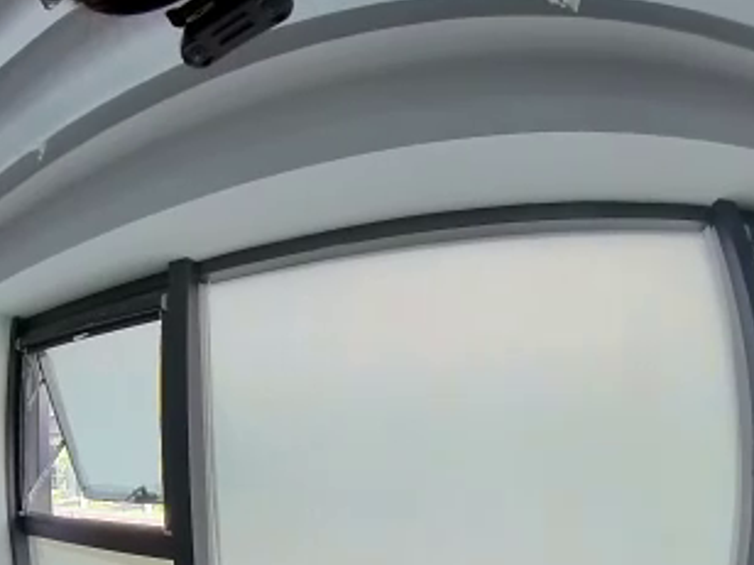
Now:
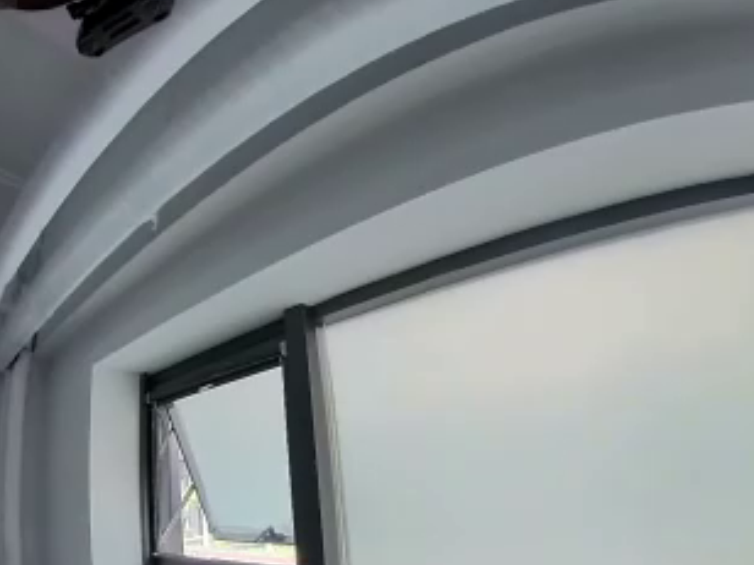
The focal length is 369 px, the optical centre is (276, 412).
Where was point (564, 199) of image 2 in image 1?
[457, 192]
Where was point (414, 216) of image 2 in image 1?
[309, 184]
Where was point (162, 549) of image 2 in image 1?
[30, 507]
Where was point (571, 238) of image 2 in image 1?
[458, 230]
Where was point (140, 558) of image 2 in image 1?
[5, 517]
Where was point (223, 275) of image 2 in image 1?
[108, 217]
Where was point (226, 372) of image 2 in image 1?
[102, 322]
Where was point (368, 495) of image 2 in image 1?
[237, 456]
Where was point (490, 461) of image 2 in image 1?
[356, 430]
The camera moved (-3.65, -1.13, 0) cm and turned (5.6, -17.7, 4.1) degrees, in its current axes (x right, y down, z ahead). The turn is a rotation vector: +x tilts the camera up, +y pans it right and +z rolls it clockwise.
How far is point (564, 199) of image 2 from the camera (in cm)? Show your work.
In image 1: (457, 192)
Lens distortion: too large to triangulate
Estimated depth ≈ 63.5 cm
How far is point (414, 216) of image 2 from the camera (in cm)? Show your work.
In image 1: (309, 184)
Lens distortion: too large to triangulate
Estimated depth ≈ 72.8 cm
